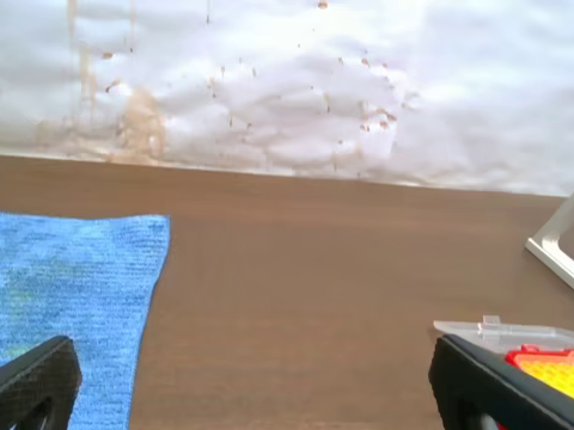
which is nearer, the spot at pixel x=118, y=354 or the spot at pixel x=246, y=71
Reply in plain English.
From the camera's viewpoint, the closer of the spot at pixel x=118, y=354 and the spot at pixel x=246, y=71 is the spot at pixel x=118, y=354.
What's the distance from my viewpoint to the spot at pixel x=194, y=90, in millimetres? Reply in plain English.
From where the picture was taken, the spot at pixel x=194, y=90 is about 551 mm away.
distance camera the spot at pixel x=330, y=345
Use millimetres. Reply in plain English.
Looking through the camera, the spot at pixel x=330, y=345 is about 329 mm away.
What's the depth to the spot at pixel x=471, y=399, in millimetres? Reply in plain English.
Seen from the camera, the spot at pixel x=471, y=399 lies at a depth of 79 mm.
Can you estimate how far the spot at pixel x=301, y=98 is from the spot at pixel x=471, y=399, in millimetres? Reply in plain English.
The direct distance between the spot at pixel x=471, y=399 and the spot at pixel x=301, y=98 works out to 542 mm.
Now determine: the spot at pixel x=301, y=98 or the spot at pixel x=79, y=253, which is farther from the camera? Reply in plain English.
Of the spot at pixel x=301, y=98 and the spot at pixel x=79, y=253, the more remote from the camera is the spot at pixel x=301, y=98.
